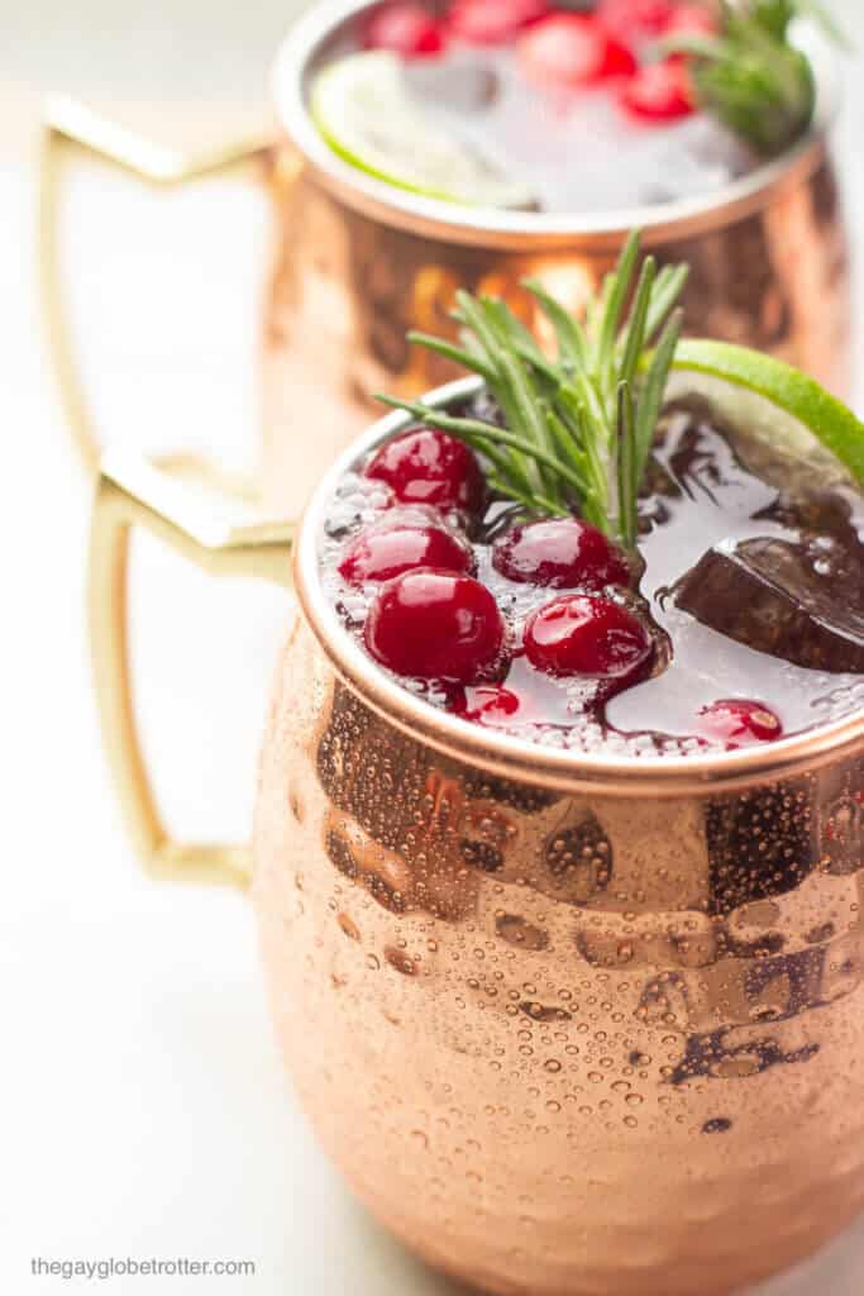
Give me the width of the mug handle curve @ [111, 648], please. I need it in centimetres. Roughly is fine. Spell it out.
three centimetres

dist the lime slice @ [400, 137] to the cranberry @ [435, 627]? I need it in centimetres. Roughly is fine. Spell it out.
seventeen centimetres

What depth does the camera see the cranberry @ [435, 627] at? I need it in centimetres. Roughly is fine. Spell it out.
thirty-eight centimetres

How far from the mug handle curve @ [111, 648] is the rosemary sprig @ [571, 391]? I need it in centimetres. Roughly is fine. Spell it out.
eight centimetres

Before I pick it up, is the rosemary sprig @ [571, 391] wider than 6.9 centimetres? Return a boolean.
false

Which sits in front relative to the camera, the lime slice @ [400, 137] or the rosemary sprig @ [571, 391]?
the rosemary sprig

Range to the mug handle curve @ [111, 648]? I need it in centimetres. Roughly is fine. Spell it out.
forty-four centimetres

